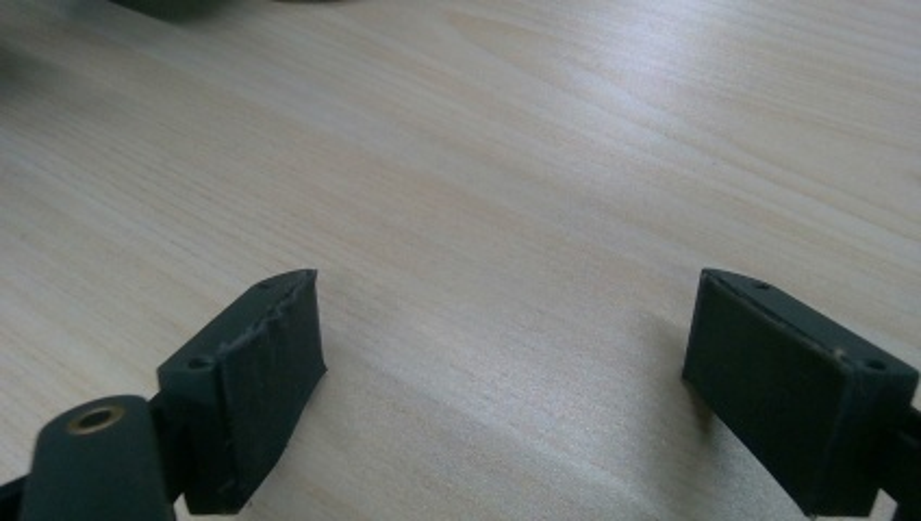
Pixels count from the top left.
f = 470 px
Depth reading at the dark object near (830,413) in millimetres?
69 mm
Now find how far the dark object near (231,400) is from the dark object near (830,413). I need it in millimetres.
89 mm
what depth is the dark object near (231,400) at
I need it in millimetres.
71 mm
